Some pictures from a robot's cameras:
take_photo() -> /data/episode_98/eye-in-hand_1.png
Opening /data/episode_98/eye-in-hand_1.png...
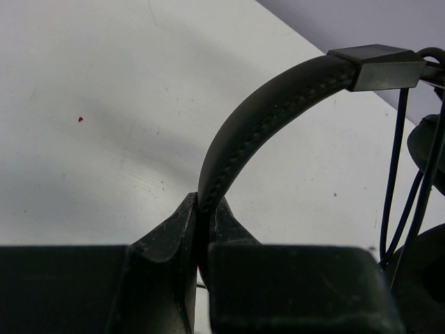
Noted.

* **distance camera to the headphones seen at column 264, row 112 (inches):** 3.6
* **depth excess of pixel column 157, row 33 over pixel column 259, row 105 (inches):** 10.4
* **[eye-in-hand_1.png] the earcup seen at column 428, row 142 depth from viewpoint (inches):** 4.7
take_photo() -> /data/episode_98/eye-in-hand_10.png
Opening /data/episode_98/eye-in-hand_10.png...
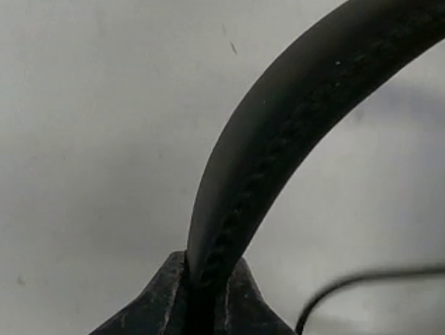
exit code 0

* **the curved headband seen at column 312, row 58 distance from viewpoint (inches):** 3.8
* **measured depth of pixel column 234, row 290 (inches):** 4.4
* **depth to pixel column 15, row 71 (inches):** 10.0
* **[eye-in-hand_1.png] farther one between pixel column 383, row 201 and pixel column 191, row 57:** pixel column 383, row 201
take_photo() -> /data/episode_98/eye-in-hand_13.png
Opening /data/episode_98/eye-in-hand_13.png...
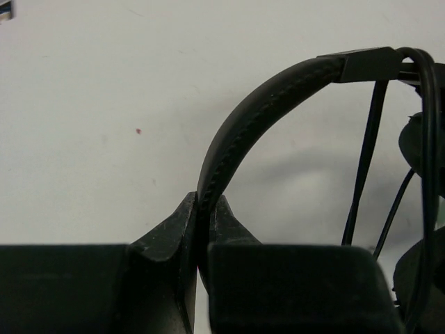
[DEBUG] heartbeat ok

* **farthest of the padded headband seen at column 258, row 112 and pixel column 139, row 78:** pixel column 139, row 78
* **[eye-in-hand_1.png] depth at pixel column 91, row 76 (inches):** 12.8
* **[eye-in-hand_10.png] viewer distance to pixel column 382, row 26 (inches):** 3.5
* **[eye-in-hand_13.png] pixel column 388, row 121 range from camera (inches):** 10.3
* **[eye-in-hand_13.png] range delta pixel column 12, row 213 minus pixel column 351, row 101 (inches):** 4.5
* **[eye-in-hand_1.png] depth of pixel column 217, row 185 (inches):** 4.1
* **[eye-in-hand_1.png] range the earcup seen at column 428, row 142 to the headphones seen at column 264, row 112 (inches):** 3.3
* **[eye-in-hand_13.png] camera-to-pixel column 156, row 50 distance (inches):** 13.5
